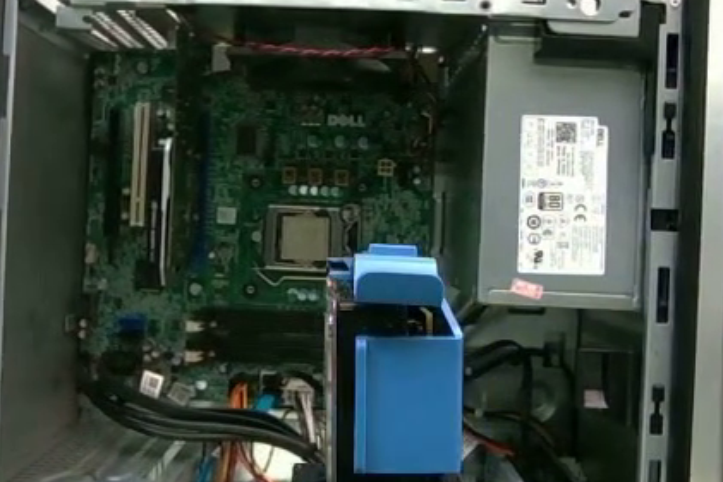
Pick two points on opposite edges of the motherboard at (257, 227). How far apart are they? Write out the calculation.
Actual span ~ 24.2 cm
Endpoints: (87, 221), (430, 235)
Span in the image = sqrt((430 - 87)**2 + (235 - 221)**2) = 343 px
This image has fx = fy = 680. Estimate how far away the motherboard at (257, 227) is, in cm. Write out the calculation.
Distance = focal length * actual span / span in the image = 680 * 24.2 / 343 = 48.0 cm
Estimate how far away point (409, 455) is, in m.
0.123
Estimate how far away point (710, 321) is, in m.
0.488
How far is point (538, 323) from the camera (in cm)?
48.0
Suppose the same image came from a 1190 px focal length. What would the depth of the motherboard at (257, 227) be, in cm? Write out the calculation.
Distance = focal length * actual span / span in the image = 1190 * 24.2 / 343 = 84.0 cm
